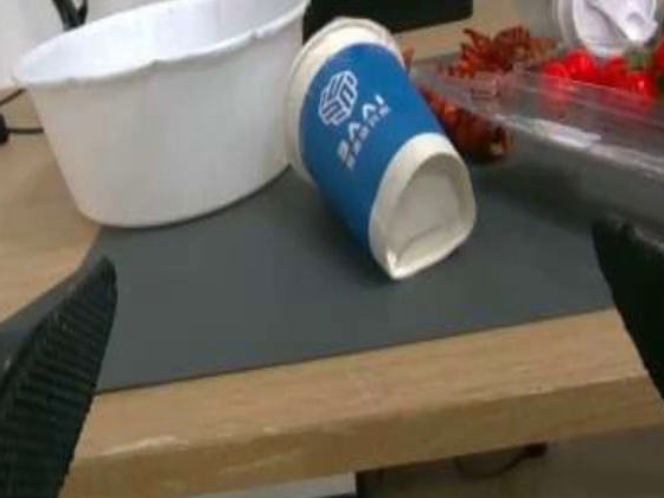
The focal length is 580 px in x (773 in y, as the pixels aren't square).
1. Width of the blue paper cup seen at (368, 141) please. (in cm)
About 7.6 cm, judging by the image.
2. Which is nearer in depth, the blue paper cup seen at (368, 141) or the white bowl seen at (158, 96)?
The blue paper cup, by the look of it.
